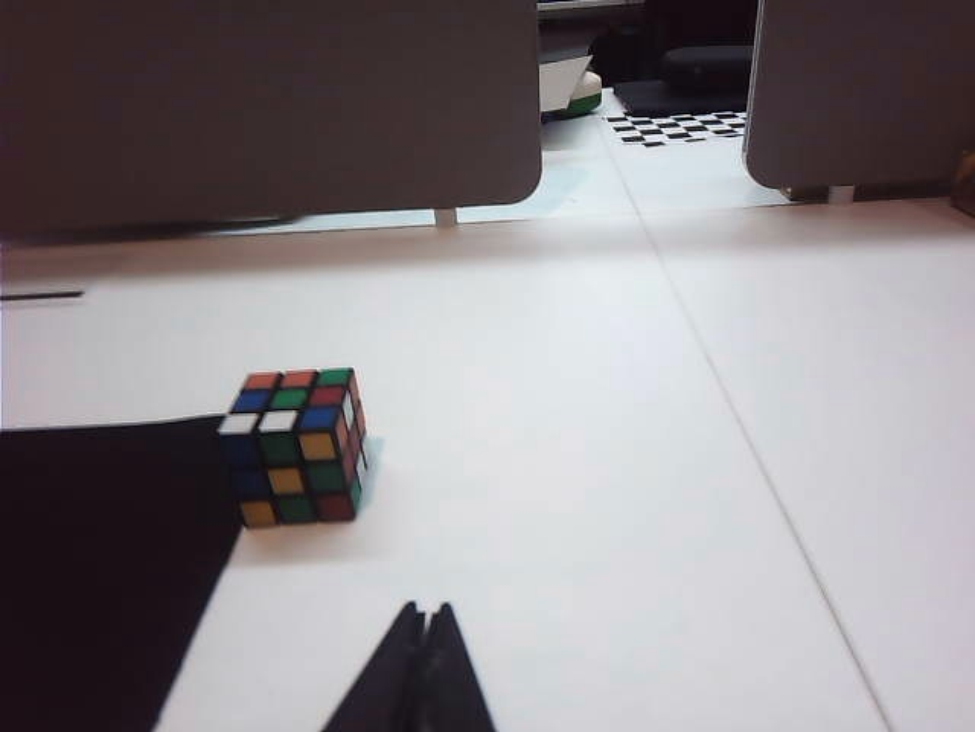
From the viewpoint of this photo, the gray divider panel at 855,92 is 63.7 centimetres away.
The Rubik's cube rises 5.8 centimetres from the table.
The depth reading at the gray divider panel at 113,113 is 65.4 centimetres.
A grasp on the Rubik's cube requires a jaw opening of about 6.8 centimetres.
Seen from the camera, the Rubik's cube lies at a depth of 32.6 centimetres.
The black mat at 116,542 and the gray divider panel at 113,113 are 47.9 centimetres apart.
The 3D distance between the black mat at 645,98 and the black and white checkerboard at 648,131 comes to 19.4 centimetres.
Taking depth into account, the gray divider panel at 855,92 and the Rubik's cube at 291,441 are 59.8 centimetres apart.
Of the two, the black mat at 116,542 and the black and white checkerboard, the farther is the black and white checkerboard.
